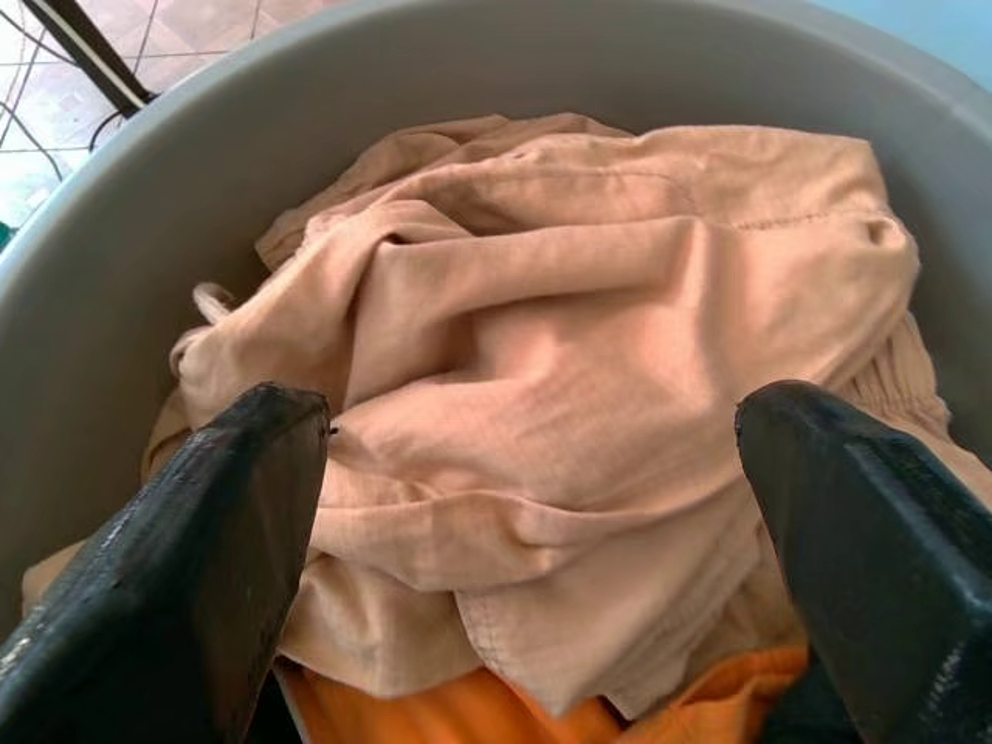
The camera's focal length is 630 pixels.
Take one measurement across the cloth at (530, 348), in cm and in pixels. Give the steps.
Real size ~ 19.9 cm
Endpoints: (417, 129), (698, 674)
Size in the image = sqrt((698 - 417)**2 + (674 - 129)**2) = 613 px
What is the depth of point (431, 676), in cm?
15.5
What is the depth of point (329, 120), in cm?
21.7
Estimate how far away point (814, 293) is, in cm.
15.4
